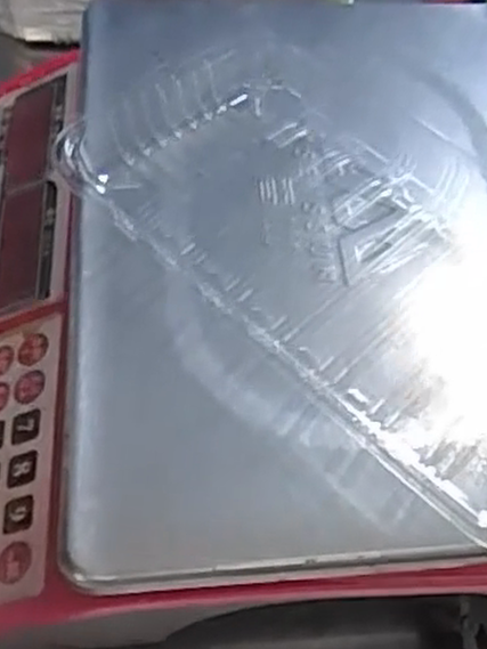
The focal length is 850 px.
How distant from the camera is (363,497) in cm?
27.7

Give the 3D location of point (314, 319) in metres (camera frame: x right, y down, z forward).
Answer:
(0.027, -0.002, 0.314)

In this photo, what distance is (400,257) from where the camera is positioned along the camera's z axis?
1.080 ft

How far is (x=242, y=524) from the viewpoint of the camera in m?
0.27

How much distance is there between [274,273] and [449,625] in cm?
16.3

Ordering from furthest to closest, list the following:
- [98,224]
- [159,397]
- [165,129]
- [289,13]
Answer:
[289,13], [165,129], [98,224], [159,397]

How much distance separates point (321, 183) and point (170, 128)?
0.222ft

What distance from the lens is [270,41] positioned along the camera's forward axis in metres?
0.39

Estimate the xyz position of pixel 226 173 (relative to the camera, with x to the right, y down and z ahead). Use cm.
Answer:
(-0.7, -6.2, 35.3)

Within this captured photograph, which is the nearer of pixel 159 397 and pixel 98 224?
pixel 159 397

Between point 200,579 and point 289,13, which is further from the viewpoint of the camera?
point 289,13

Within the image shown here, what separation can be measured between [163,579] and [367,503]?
7.0 cm

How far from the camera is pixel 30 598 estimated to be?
0.29 metres

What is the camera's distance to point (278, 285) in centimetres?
31.9

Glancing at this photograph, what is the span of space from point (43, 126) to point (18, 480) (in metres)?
0.19

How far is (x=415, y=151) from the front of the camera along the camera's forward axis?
355 millimetres

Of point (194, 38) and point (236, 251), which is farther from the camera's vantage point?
point (194, 38)

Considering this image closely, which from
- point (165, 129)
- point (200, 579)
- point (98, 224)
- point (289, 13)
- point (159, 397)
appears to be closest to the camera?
point (200, 579)

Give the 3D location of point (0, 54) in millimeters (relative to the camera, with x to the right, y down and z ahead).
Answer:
(-160, -179, 575)

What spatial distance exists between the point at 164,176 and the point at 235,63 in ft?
0.22

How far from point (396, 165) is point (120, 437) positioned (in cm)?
16.1

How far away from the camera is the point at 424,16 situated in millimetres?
408

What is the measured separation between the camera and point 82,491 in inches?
10.82
